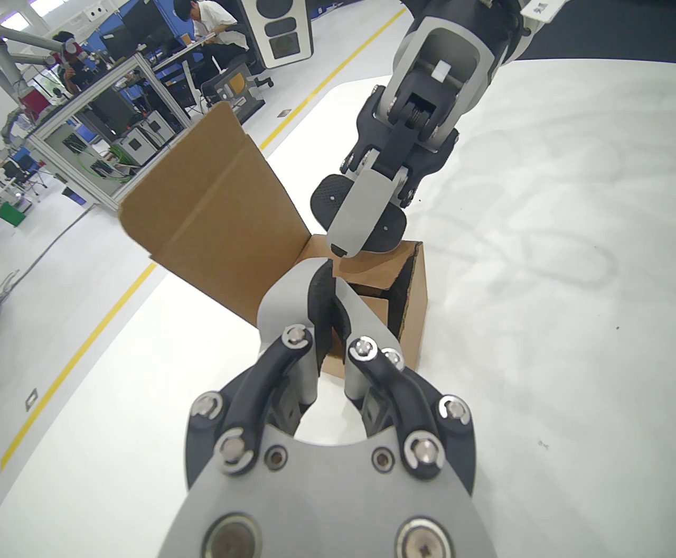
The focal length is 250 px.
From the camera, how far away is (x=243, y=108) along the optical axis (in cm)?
253.6

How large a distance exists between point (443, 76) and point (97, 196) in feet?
10.130

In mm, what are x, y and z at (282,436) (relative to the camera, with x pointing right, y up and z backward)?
(-12, -38, -62)

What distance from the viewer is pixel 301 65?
2976mm

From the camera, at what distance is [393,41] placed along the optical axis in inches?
94.14

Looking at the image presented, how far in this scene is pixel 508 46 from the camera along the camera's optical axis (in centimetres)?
12.8

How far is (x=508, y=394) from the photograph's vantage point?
0.160 metres

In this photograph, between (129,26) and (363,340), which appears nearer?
(363,340)

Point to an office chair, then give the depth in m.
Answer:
(264, 82), 2.895 m

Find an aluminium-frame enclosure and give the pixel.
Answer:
[85, 99]

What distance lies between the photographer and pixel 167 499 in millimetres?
203

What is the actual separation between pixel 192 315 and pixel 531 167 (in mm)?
419

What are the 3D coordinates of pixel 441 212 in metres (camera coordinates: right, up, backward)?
(0.116, 0.073, -0.260)

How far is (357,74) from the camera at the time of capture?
223.5 centimetres

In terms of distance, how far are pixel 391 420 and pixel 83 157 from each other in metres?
3.203

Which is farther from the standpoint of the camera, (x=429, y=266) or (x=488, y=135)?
(x=488, y=135)

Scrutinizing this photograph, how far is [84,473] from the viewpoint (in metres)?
0.248

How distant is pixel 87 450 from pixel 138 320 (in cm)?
16.5

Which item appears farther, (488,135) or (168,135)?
(168,135)
